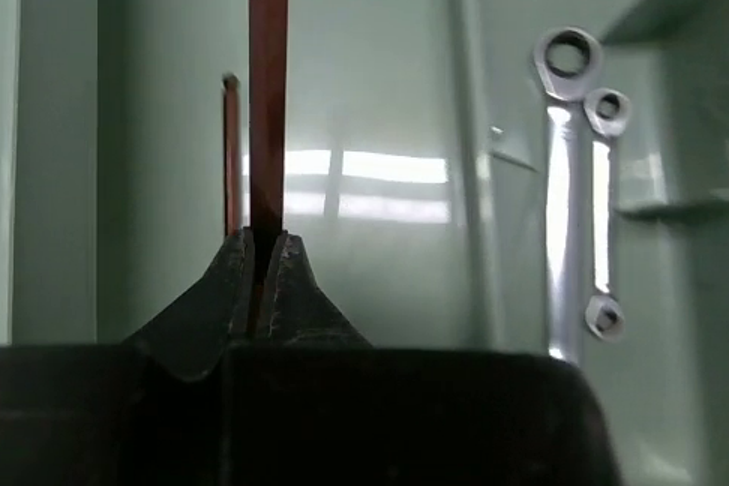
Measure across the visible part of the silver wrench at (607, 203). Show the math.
True size ≈ 14.0 cm
Opposite edges: (607, 89), (607, 341)
Size in pixels = 341 - 89 = 252 px
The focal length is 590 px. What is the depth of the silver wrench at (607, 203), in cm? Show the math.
Depth = focal length * true size / size in pixels = 590 * 14.0 / 252 = 32.8 cm
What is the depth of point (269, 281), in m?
0.109
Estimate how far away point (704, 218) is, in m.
0.291
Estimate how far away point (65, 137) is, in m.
0.218
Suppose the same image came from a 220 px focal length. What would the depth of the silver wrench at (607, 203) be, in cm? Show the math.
Depth = focal length * true size / size in pixels = 220 * 14.0 / 252 = 12.2 cm
